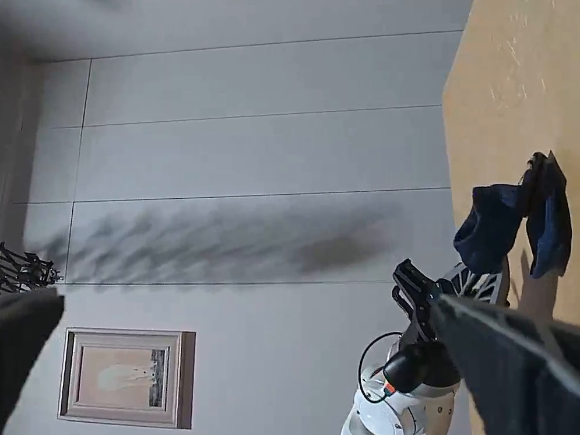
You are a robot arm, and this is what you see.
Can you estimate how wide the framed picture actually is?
About 15.4 inches
